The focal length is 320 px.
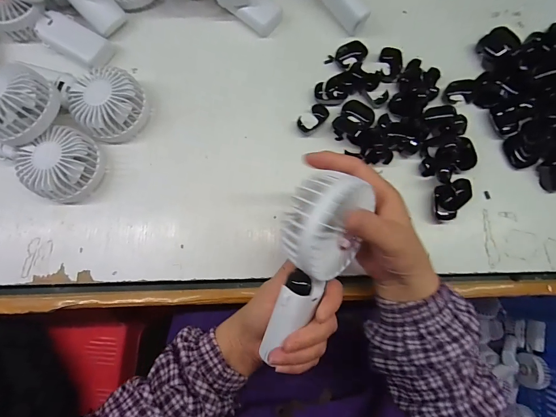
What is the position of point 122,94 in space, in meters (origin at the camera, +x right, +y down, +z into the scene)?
(-0.185, -0.135, 0.378)

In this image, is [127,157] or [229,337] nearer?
[229,337]

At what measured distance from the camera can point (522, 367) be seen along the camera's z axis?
2.982 feet

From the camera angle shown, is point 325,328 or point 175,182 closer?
point 325,328

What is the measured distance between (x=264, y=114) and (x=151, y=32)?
19.8 centimetres

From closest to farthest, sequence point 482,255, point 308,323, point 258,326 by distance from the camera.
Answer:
point 308,323 → point 258,326 → point 482,255

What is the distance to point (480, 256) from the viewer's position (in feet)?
1.26

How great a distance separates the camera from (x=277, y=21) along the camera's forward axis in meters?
0.43

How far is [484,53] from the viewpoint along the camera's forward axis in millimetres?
419

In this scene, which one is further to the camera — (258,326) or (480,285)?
(480,285)

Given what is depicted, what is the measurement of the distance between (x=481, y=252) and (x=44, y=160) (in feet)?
1.71

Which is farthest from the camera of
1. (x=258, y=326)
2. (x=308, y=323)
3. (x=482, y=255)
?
(x=482, y=255)

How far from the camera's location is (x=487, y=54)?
1.368ft

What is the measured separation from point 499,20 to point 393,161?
0.26 metres

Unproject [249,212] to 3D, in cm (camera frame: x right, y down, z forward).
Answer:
(-3.6, 0.5, 39.1)

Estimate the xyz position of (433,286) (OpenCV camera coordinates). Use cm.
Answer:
(14.5, 7.3, 29.4)

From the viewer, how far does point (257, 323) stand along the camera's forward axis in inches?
12.29

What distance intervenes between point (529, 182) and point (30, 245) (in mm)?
619

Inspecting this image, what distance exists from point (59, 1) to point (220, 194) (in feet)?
1.18

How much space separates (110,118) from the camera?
0.38 m

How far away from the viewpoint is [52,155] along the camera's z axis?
35.5 cm

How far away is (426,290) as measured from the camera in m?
0.29

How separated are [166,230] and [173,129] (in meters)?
0.13
